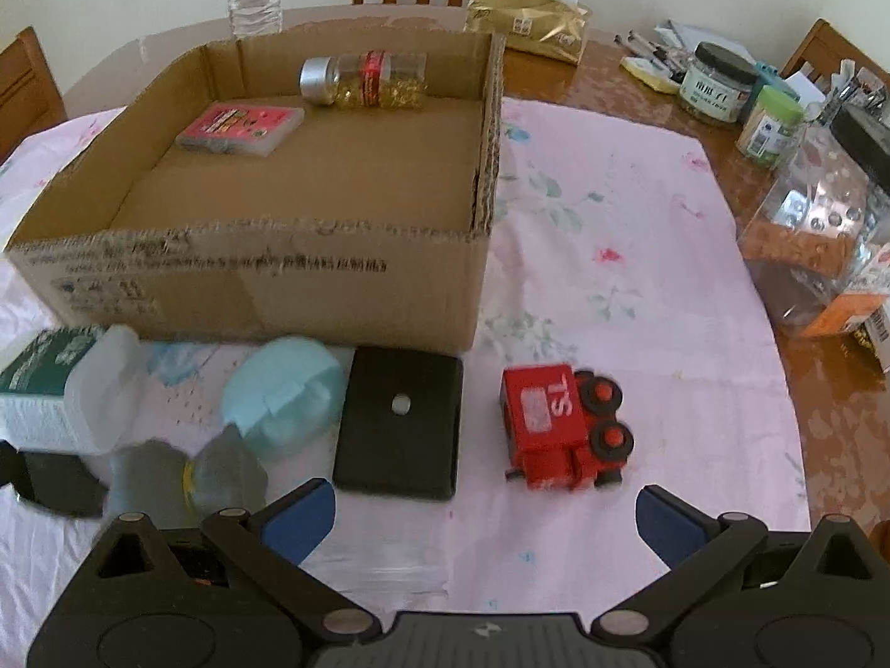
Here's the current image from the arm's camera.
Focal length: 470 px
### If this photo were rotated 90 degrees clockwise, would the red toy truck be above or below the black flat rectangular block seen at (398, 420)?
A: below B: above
A

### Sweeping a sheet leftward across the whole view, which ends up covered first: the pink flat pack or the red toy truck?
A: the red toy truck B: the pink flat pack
A

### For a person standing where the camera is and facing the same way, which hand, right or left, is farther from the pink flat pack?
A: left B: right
B

